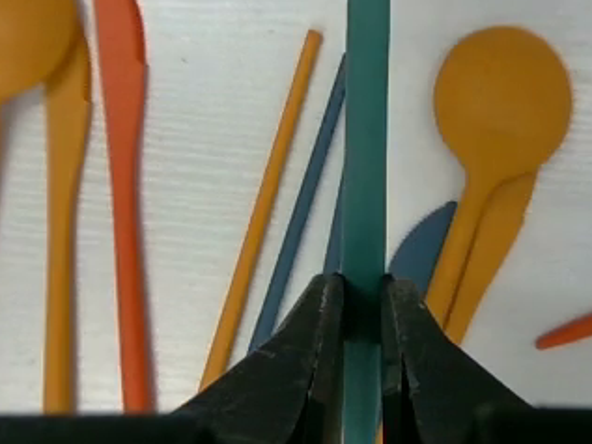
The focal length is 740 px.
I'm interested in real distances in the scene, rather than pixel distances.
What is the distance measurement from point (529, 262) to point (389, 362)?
12.7 centimetres

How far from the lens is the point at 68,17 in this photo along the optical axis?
0.716ft

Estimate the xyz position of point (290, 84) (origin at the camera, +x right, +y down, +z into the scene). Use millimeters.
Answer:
(-1, -41, 220)

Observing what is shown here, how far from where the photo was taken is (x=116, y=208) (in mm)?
229

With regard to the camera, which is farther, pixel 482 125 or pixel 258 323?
pixel 258 323

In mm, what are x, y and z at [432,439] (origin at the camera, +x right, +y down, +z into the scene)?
(12, 20, 67)

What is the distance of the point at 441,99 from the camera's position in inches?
8.25

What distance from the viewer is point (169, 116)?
0.225 m

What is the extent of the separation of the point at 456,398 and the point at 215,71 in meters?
0.158

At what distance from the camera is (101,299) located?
237 millimetres

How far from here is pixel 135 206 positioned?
23.0cm

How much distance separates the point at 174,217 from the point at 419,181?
0.248ft

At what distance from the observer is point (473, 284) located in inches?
8.80

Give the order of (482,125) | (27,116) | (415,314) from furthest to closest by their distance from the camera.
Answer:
(27,116) > (482,125) > (415,314)

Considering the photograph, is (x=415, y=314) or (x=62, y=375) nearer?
(x=415, y=314)

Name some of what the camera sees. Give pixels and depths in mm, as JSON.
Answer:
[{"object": "blue knife", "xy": [421, 247], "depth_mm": 224}, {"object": "red knife", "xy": [116, 118], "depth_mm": 224}]

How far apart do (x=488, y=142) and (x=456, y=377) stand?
0.131 meters

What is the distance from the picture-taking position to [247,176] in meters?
0.226
